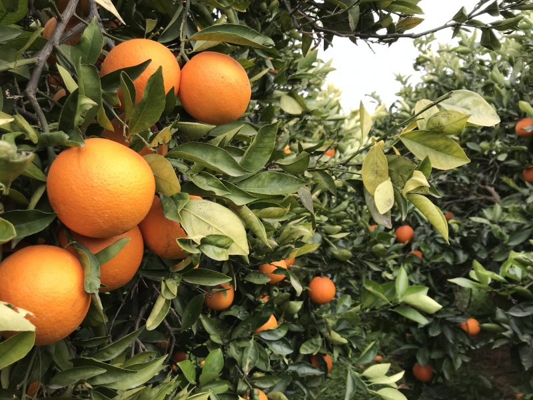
Let me know whether the orange near (100, 189) is farther from the camera than 560 mm. True or false?
False.
What's the distance to the surface at (76, 208) from the camera position? Measure in millimeters. Leave out the unit.
439
Depth reading at the green leaf near (233, 35)? Measure in millimeters. Leave out the unit.
542
Measure the straight-line distance from the green leaf near (233, 35) to the orange near (100, 189). Measure in millimeters. Leave out the unit.
203
How far off is the surface at (108, 91) from the surface at (198, 242)? Measure in millimeters. Leave out the unit.
159
I'm wondering how far the surface at (129, 129) is from the surface at (76, 208). Measure in millimeters. Leave out the unit.
85
In this picture, how far from the camera is the surface at (198, 242)? Measure in millimeters. Leave out the unit.
471
What's the z-distance of the surface at (108, 91) from the camera? Measure in millimeters. Leave out the unit.
507
